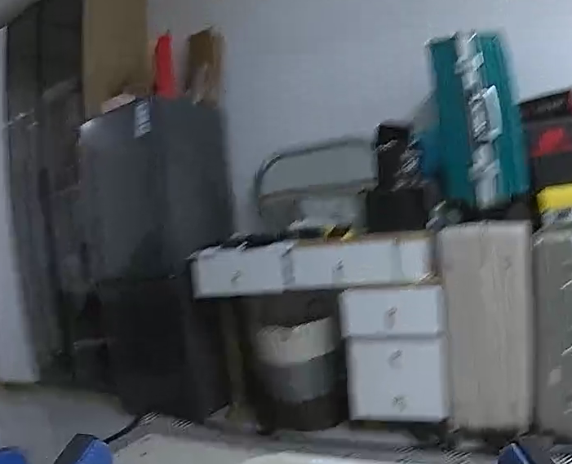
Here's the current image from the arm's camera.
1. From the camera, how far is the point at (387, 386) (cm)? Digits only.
198
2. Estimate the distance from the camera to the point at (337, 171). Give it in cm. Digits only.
262
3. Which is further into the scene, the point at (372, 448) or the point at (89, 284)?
point at (89, 284)
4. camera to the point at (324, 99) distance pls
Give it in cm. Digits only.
269
